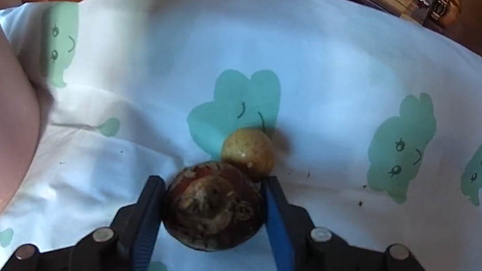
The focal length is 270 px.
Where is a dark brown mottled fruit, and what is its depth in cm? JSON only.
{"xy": [214, 209], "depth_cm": 9.6}
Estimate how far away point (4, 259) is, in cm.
8.9
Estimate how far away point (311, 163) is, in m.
0.133
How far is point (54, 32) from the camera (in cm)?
14.1
